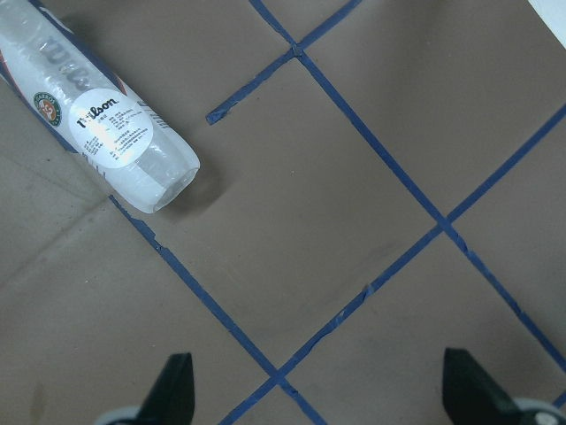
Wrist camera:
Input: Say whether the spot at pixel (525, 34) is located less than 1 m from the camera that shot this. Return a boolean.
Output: true
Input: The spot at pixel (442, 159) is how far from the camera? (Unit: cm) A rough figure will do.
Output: 44 cm, roughly.
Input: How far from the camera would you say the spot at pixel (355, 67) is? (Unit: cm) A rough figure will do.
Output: It's roughly 43 cm from the lens.
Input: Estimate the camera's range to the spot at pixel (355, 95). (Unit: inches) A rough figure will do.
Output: Roughly 17 in from the viewpoint.
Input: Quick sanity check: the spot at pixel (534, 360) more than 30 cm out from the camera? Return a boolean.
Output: true
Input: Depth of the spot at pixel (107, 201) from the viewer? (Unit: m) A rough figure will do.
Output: Approximately 0.41 m.
